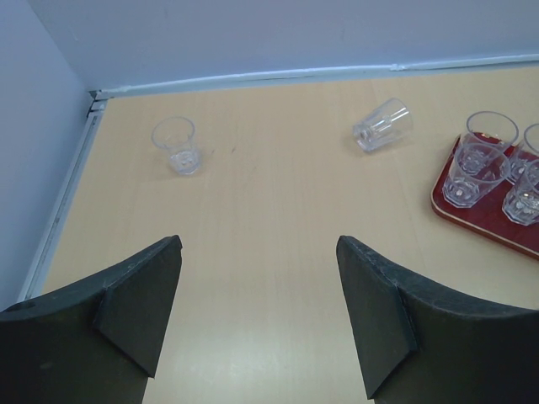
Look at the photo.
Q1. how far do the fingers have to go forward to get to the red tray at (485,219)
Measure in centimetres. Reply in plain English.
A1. Counting only the direction the gripper points, the red tray at (485,219) is ahead of the jaw tips by 18.0 cm.

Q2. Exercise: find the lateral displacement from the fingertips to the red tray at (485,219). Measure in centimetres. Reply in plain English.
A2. To be in line with the red tray at (485,219), the fingertips should slide 29.3 cm to the right.

